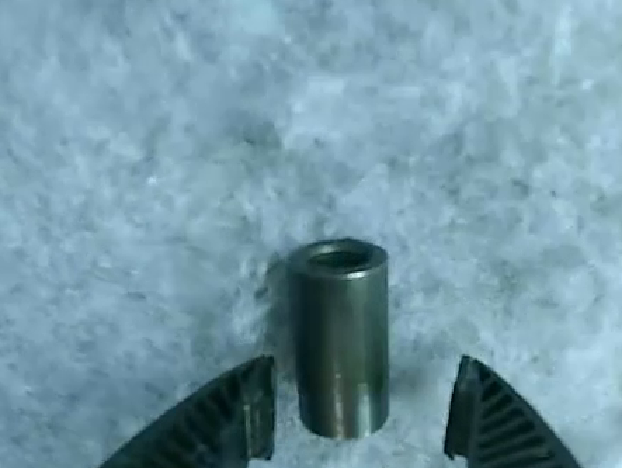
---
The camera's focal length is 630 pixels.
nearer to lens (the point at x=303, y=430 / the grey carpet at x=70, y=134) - the grey carpet at x=70, y=134
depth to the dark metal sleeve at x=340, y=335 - 109 millimetres
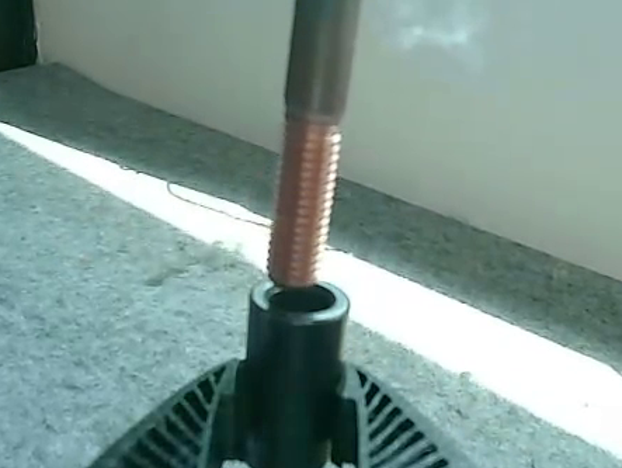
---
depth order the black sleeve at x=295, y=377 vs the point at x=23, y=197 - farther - the point at x=23, y=197
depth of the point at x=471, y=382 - 335 millimetres
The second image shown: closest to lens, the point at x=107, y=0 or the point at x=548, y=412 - the point at x=548, y=412
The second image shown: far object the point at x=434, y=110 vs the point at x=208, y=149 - the point at x=208, y=149
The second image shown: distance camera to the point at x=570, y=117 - 435 millimetres
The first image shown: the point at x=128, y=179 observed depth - 116 millimetres
